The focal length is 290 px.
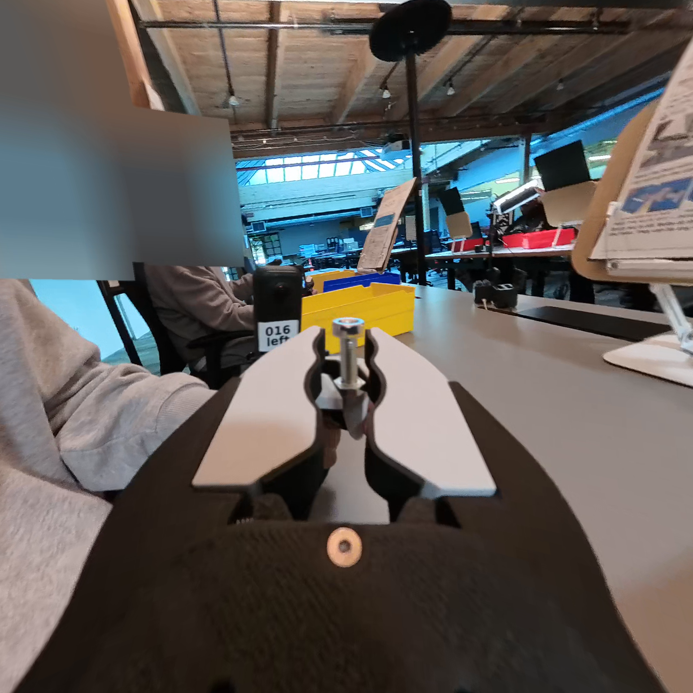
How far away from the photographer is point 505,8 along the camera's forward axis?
3.317m

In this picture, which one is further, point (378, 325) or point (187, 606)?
point (378, 325)

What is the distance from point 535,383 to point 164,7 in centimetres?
451.0

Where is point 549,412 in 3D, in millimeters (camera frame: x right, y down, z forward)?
(234, 76, 334)

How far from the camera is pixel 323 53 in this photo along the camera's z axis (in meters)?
3.847

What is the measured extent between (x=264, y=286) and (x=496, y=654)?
10.17 inches

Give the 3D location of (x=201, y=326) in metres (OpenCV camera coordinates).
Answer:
(-0.537, -0.074, 1.078)

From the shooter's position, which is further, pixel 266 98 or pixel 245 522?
pixel 266 98

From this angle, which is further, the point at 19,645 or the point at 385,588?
the point at 19,645

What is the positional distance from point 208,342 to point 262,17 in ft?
13.184

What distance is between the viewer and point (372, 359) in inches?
4.19

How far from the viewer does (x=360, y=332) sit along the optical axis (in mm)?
152

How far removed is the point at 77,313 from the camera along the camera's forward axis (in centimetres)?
359.0

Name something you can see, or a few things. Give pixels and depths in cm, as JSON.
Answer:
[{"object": "document stand", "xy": [637, 187], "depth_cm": 36.8}, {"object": "nut", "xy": [348, 382], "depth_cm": 16.2}]

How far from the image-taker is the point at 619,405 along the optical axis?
328mm

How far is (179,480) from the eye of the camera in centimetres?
6.4

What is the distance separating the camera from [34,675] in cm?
4.0

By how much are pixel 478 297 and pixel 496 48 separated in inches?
227.61
